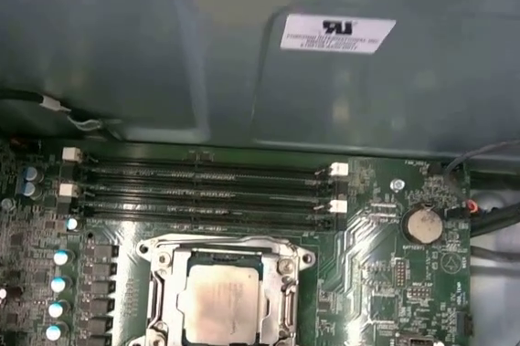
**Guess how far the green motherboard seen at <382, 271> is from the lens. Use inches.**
8.2 inches from the camera.

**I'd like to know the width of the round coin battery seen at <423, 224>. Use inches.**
Best guess: 0.9 inches.

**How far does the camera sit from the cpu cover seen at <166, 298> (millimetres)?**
Depth: 201 millimetres.

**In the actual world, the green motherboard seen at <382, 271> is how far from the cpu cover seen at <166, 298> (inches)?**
Straight line: 4.9 inches.

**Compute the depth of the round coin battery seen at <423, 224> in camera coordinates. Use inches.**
It's roughly 8.1 inches from the lens.

